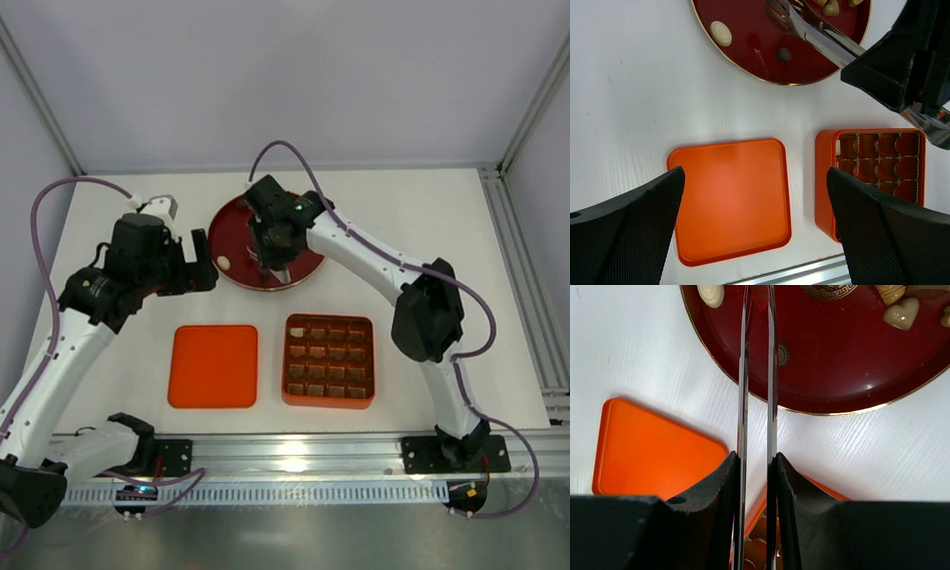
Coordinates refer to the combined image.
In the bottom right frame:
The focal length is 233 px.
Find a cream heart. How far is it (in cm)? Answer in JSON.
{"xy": [902, 313], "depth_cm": 21.8}
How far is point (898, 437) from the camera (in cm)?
26.9
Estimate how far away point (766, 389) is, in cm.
26.7
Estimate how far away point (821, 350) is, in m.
0.250
